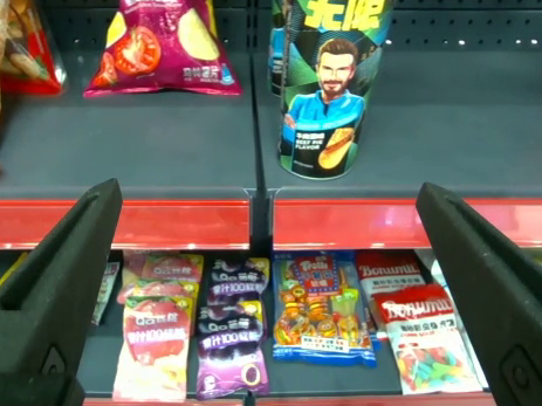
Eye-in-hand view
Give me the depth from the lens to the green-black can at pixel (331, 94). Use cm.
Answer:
Depth: 25.9 centimetres.
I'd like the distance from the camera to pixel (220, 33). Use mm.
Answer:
It's 498 millimetres away.
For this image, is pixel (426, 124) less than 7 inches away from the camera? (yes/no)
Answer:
no
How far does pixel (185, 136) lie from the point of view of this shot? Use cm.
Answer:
Pixel (185, 136) sits about 34.6 centimetres away.
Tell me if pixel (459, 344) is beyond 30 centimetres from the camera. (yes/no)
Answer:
yes
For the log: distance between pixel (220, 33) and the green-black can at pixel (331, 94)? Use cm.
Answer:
Somewhere around 30.0 centimetres.
